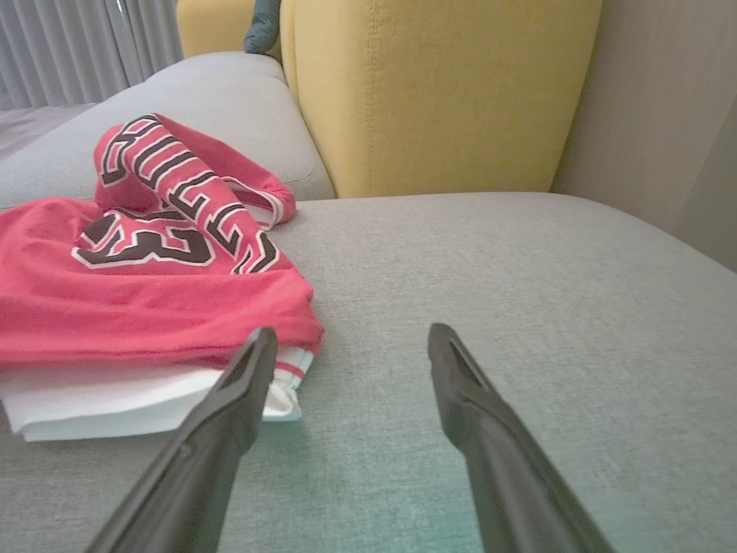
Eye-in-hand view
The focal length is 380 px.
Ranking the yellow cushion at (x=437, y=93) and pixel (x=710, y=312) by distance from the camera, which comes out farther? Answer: The yellow cushion at (x=437, y=93), by depth.
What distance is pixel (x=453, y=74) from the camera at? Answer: Somewhere near 0.459 m.
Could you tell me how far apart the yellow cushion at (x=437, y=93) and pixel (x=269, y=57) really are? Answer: My estimate is 1.963 m.
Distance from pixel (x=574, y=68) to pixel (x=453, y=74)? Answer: I'd say 0.157 m.
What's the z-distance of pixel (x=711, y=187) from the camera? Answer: 0.408 m or so.
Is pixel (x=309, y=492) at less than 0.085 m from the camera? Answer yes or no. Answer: no
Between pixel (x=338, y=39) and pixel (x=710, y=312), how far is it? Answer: Estimated: 0.502 m.
